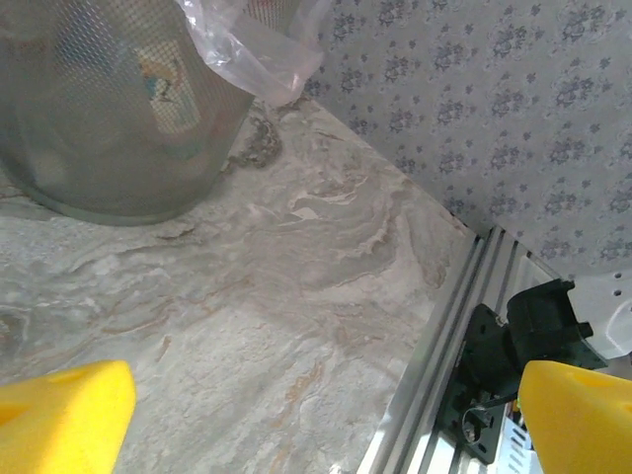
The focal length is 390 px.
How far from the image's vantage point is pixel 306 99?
653 mm

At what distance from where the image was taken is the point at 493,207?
684mm

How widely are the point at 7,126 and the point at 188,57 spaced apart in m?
0.162

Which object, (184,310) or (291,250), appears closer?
(184,310)

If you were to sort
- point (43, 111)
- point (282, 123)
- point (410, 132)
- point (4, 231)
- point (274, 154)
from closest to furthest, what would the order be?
point (43, 111) < point (4, 231) < point (274, 154) < point (282, 123) < point (410, 132)

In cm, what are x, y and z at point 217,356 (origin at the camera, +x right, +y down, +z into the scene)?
(-9.0, 10.5, 33.9)

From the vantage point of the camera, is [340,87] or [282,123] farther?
[340,87]

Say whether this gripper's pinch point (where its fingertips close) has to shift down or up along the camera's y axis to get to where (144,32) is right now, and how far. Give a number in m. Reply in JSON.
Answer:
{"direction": "up", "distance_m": 0.155}

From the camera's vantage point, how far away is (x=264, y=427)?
32.2 cm

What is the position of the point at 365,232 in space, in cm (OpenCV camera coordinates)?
(6.0, -0.7, 52.2)

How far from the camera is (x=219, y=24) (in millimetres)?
205

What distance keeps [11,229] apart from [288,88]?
10.36 inches

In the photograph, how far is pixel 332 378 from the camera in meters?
0.375

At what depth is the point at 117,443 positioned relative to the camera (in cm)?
8.8

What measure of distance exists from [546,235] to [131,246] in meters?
0.641

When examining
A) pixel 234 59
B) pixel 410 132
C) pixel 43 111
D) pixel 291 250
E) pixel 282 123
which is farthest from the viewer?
pixel 410 132

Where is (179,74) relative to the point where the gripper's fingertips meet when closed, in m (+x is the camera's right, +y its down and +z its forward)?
(-0.097, -0.145, 0.167)

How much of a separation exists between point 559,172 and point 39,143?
2.189ft

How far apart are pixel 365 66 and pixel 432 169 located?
215 mm

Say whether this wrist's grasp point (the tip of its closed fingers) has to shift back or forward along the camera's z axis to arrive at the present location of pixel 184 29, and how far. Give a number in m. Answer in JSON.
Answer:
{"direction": "forward", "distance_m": 0.136}

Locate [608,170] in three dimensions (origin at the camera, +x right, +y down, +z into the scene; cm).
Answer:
(42.7, -10.0, 56.9)

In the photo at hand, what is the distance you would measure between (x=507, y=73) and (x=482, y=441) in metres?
0.500

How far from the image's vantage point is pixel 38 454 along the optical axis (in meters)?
0.064

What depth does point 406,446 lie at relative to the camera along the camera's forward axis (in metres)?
0.371

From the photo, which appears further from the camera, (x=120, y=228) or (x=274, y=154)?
(x=274, y=154)

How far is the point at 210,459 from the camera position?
29.2 centimetres

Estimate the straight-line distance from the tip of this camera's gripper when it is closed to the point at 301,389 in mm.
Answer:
284
